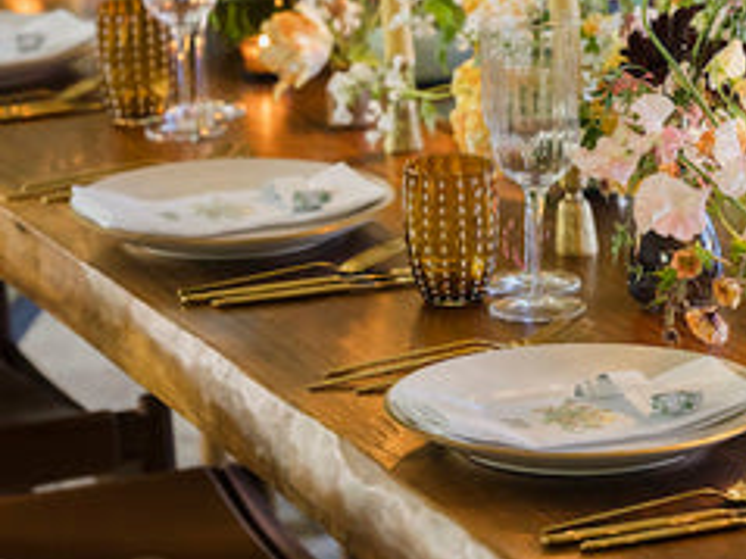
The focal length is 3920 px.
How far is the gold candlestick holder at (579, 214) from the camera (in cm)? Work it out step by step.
Edge pixels: (574, 167), (574, 259)
Actual span ≈ 7.3 cm
Apparent span = 259 - 167 = 92 px
Distance from the camera = focal length · actual span / apparent span = 3920 · 7.3 / 92 = 311.0 cm
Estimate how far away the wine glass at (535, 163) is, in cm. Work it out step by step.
Edge pixels: (530, 27), (533, 325)
Actual span ≈ 21.6 cm
Apparent span = √((533 - 530)² + (325 - 27)²) = 298 px
Distance from the camera = focal length · actual span / apparent span = 3920 · 21.6 / 298 = 284.1 cm
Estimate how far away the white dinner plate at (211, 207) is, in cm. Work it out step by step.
Edge pixels: (69, 202), (392, 202)
Actual span ≈ 25.9 cm
Apparent span = 392 - 69 = 323 px
Distance from the camera = focal length · actual span / apparent span = 3920 · 25.9 / 323 = 314.3 cm
